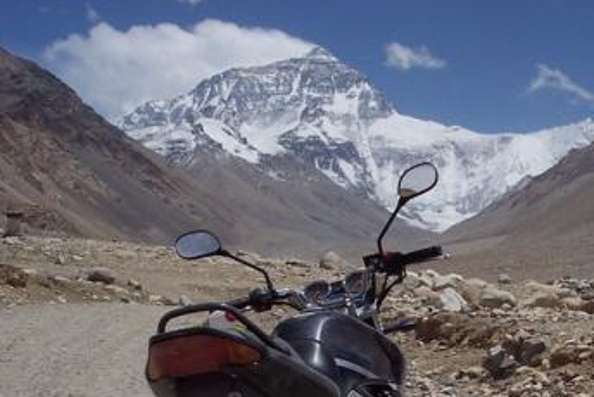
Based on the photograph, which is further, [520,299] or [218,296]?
[218,296]

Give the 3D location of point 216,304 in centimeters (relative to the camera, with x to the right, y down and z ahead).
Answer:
(-29, 39, 413)

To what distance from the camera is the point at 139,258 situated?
1139 inches

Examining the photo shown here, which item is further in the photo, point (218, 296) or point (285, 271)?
point (285, 271)

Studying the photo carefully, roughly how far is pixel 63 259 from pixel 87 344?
1204 centimetres

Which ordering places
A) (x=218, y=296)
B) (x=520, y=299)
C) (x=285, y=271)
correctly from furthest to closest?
(x=285, y=271), (x=218, y=296), (x=520, y=299)

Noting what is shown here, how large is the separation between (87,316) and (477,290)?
19.0 ft

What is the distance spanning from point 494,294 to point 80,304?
670 cm

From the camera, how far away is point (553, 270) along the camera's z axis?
165 ft

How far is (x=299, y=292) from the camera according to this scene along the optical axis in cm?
517

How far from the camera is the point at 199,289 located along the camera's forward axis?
23.9 m

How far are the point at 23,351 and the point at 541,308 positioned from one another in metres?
6.29

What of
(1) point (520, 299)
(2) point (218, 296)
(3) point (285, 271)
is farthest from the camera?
(3) point (285, 271)

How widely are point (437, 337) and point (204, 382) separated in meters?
9.37

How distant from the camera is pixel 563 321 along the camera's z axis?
40.4 ft

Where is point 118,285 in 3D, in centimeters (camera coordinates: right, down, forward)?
(-338, 167, 2190)

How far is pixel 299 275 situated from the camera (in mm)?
27186

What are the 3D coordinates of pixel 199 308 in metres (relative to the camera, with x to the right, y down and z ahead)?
(-0.35, 0.39, 4.10)

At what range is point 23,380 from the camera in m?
11.0

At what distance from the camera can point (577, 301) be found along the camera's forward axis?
14.4 meters

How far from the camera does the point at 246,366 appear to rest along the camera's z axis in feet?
12.9

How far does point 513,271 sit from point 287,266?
2426 cm
